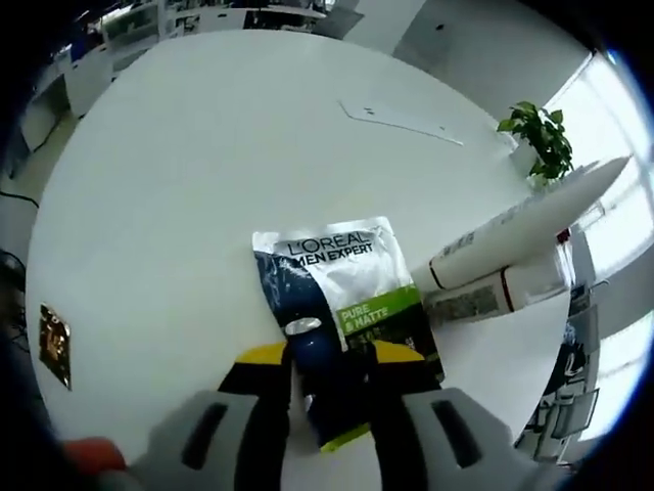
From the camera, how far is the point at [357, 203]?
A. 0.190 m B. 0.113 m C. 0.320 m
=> A
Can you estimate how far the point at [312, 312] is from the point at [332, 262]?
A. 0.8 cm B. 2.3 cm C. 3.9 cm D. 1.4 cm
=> C
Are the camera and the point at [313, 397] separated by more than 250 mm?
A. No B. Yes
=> A
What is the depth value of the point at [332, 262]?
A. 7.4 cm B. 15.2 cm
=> B
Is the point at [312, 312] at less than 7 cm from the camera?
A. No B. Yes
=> A
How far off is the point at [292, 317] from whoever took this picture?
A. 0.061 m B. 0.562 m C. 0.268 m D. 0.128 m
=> D
